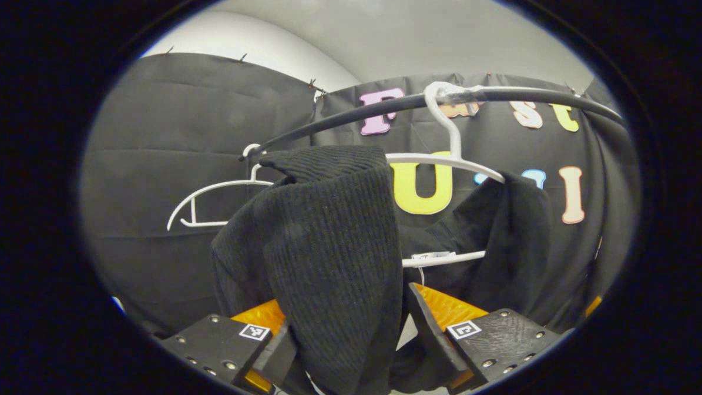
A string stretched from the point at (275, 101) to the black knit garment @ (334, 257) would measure 1.420 metres.
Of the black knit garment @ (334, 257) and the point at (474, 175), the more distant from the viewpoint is the point at (474, 175).
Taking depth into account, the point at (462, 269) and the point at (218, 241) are 0.258 metres apart.
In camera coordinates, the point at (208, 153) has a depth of 0.746 metres.
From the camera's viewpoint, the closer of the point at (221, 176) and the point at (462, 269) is the point at (462, 269).
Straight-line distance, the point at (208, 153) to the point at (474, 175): 1.347 metres.
